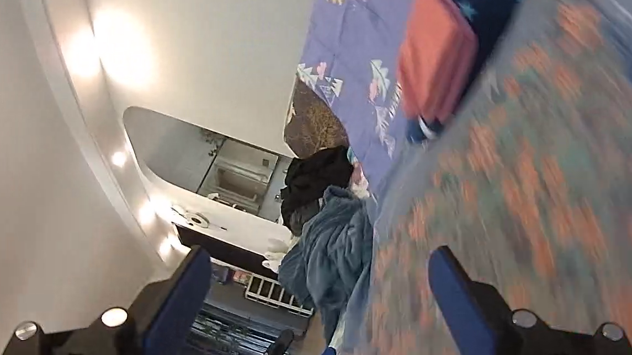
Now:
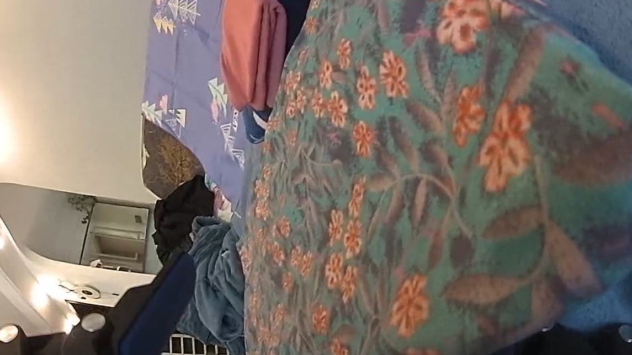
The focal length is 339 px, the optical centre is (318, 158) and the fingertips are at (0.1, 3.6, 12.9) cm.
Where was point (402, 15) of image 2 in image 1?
[615, 192]
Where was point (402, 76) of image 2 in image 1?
[596, 240]
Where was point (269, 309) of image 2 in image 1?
[398, 330]
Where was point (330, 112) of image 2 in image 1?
[520, 205]
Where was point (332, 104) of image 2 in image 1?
[525, 201]
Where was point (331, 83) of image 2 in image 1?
[531, 186]
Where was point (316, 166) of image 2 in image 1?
[491, 243]
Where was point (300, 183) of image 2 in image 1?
[469, 242]
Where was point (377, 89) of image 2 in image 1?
[572, 229]
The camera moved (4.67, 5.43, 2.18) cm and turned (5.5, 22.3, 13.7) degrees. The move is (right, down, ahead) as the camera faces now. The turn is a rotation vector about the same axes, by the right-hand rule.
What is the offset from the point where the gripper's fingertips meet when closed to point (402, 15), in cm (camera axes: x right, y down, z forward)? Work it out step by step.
In image 1: (615, 192)
Lens distortion: large, but it has little effect on this depth
Without the rotation = (615, 192) rotated by (-5.5, -22.3, -13.7) degrees = (439, 171)
Parallax in y = 171 − 15 = 156 px
Pixels from centre = 171 − 158 = 13 px
Depth = (focal length × move down − pixels from centre × move ahead) ÷ parallax = (339 × 5.43 − 13 × 2.18) ÷ 156 = (1840.77 − 28.34) ÷ 156 = 1812.43 ÷ 156 = 11.6 cm
Right of the camera ≈ 3.1 cm
Down from the camera ≈ -5.4 cm
From the fingertips = (right, down, depth) − fingertips = (3.1, -5.4, 11.6) − (0.1, 3.6, 12.9) = (3.0, -9.0, -1.3) cm
Would the fingertips close on that exact spot? no
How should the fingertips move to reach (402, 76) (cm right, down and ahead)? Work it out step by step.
In image 1: (596, 240)
Lens distortion: large, but it has little effect on this depth
Without the rotation = (596, 240) rotated by (-5.5, -22.3, -13.7) degrees = (437, 213)
Parallax in y = 213 − 76 = 137 px
Pixels from centre = 213 − 158 = 55 px
Depth = (focal length × move down − pixels from centre × move ahead) ÷ parallax = (339 × 5.43 − 55 × 2.18) ÷ 137 = (1840.77 − 119.9) ÷ 137 = 1720.87 ÷ 137 = 12.6 cm
Right of the camera ≈ 3.3 cm
Down from the camera ≈ -3.2 cm
From the fingertips = (right, down, depth) − fingertips = (3.3, -3.2, 12.6) − (0.1, 3.6, 12.9) = (3.2, -6.8, -0.3) cm
Would the fingertips close on that exact spot? no
